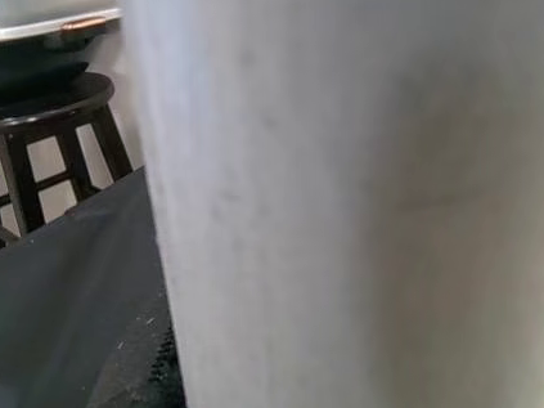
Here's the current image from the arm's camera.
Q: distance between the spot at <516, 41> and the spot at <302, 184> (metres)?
0.022
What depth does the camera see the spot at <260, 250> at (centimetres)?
5.4
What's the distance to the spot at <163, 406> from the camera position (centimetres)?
6.5
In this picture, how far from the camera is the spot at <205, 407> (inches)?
2.6
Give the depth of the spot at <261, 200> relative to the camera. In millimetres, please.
51
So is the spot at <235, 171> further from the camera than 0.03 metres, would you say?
yes
